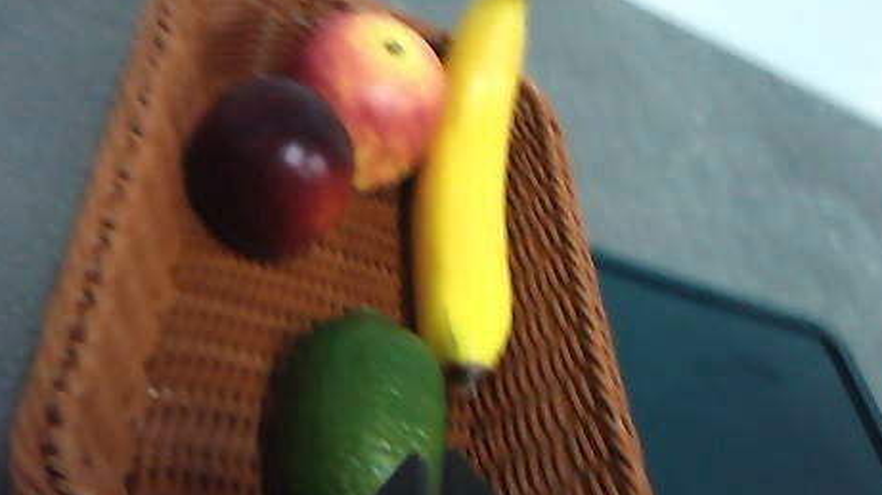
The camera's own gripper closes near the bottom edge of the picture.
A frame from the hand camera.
Ignoring sideways offset, the banana is ahead of the fingertips along the approach axis by 26.3 cm.
Of the dark red-purple fruit and the red apple, the fingertips are closer to the dark red-purple fruit.
The separation between the fingertips and the avocado measures 14.4 cm.
The banana lies to the gripper's right.
The wicker basket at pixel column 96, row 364 lies to the gripper's left.
